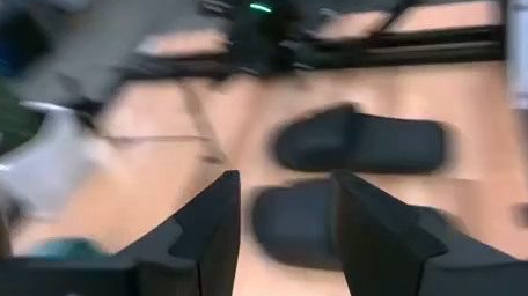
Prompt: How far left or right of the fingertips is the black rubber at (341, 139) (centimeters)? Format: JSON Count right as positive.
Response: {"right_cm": 10}

